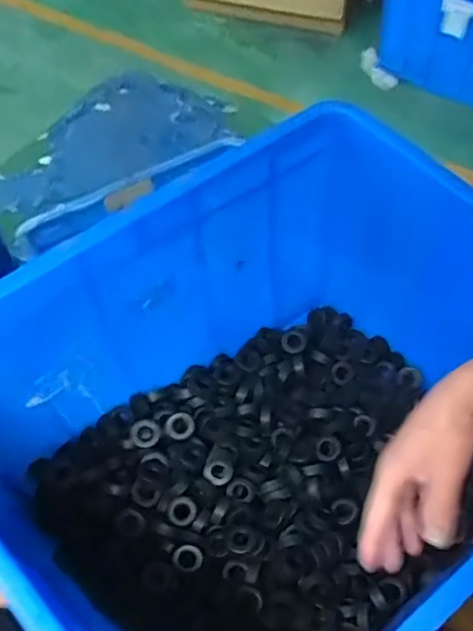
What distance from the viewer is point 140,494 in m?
0.729

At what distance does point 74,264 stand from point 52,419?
23.1 cm

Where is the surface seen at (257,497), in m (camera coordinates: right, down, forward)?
(0.026, 0.242, 0.760)

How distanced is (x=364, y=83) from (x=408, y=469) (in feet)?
7.356

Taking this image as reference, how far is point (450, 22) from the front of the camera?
2.282 meters

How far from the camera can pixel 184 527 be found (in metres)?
0.709

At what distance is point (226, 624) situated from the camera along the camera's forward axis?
631mm

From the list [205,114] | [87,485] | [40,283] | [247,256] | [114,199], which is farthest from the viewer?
[205,114]

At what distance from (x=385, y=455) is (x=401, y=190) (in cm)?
40.3

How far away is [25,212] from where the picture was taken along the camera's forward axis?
195.9 cm

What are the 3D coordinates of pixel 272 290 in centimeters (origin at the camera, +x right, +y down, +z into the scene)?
(5.7, -3.0, 93.3)

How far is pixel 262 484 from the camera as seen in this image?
763 millimetres

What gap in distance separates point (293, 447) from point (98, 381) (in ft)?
0.885

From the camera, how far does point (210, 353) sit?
93.5 cm

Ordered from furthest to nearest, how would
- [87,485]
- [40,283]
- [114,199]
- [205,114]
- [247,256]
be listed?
[205,114], [114,199], [247,256], [87,485], [40,283]

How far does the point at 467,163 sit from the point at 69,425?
1.671m

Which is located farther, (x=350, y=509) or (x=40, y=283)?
(x=350, y=509)

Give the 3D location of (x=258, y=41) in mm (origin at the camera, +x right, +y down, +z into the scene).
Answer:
(97, -970, 2480)

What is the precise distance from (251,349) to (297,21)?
201.1 cm

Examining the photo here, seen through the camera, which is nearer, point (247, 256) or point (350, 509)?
point (350, 509)

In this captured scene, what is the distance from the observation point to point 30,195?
1.988 metres

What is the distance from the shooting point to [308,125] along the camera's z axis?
0.742 m

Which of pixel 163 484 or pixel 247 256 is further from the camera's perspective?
pixel 247 256
